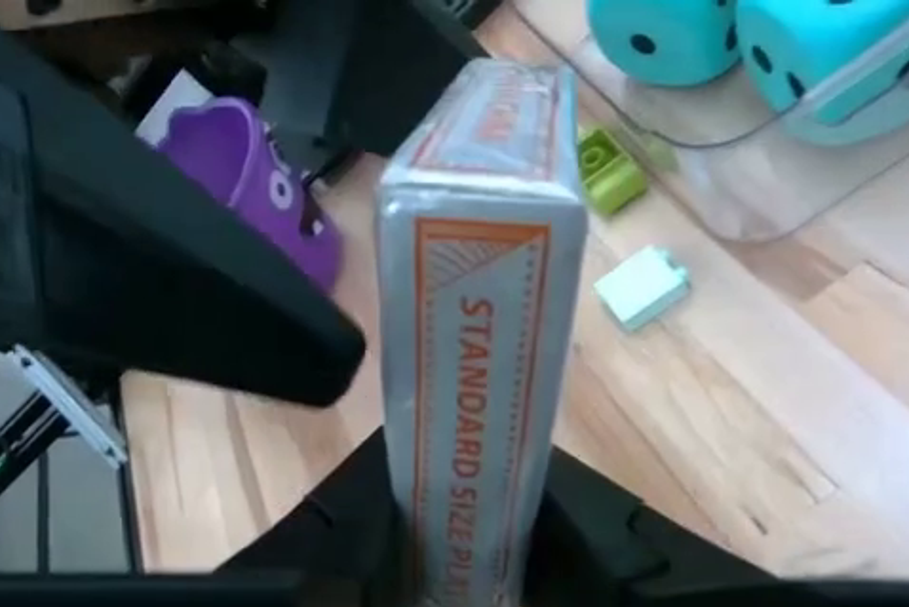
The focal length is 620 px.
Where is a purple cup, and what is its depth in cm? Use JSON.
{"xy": [219, 149], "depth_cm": 49.4}
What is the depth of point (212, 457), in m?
0.533
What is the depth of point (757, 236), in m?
0.336
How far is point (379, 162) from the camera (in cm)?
54.9
